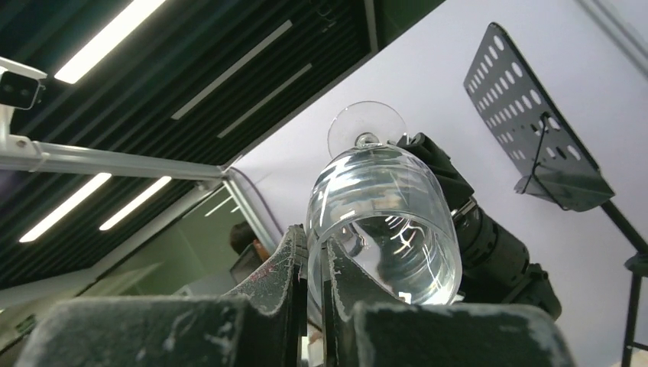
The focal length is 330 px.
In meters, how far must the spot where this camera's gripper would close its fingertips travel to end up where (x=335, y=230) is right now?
0.02

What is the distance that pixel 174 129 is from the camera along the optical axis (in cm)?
262.7

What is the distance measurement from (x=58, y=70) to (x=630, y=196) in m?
2.30

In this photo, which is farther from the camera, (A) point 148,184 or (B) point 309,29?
(A) point 148,184

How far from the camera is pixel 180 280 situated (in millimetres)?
4080

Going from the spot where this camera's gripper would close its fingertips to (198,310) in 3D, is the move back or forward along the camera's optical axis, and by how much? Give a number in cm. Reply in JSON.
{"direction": "back", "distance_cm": 11.6}

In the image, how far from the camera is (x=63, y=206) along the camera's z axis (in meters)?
2.73

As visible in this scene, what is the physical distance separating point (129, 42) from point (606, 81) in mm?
2046

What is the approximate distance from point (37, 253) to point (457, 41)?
13.283 feet

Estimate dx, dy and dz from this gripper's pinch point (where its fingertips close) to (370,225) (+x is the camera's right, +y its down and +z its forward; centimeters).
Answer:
(2.6, -0.1, 1.1)

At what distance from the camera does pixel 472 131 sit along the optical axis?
0.84 meters

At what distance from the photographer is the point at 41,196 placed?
2.51m

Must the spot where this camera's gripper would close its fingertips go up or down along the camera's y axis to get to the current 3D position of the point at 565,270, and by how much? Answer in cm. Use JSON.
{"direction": "down", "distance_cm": 18.5}

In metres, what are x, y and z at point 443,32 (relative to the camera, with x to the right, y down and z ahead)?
(0.312, -0.401, 0.859)

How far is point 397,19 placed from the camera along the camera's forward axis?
2399 millimetres

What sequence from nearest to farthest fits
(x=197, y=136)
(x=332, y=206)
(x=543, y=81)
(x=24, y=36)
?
(x=332, y=206) < (x=543, y=81) < (x=24, y=36) < (x=197, y=136)

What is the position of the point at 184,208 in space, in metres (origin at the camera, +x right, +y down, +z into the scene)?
(-1.721, 0.279, 4.060)

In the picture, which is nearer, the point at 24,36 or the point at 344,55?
the point at 24,36

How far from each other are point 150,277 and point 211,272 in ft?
2.87

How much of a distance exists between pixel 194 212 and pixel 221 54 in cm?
238.1

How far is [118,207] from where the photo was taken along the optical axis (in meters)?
3.36

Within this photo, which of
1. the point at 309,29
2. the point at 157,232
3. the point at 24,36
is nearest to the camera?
the point at 24,36

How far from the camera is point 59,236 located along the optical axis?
316.3 centimetres

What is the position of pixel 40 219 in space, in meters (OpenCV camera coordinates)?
(-2.364, 0.284, 2.722)

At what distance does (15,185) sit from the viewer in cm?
225.8

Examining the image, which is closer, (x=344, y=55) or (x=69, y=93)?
(x=69, y=93)

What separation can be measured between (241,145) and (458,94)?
9.919ft
